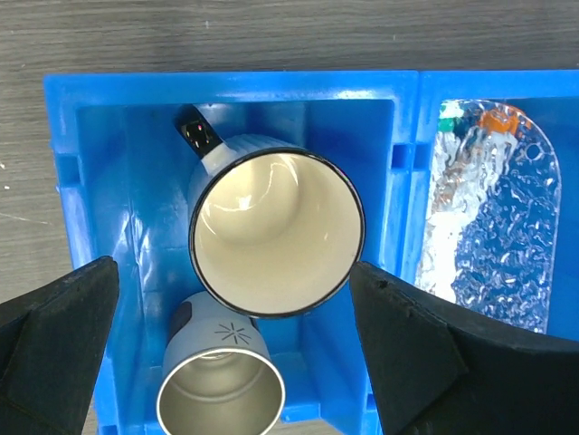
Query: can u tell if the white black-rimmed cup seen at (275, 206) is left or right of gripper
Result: Right.
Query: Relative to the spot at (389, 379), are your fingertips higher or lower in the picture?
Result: Higher.
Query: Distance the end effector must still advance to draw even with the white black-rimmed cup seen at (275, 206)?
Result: 9.6 centimeters.
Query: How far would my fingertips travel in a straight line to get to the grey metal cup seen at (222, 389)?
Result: 15.7 centimeters.
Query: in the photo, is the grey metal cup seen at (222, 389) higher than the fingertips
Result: No.
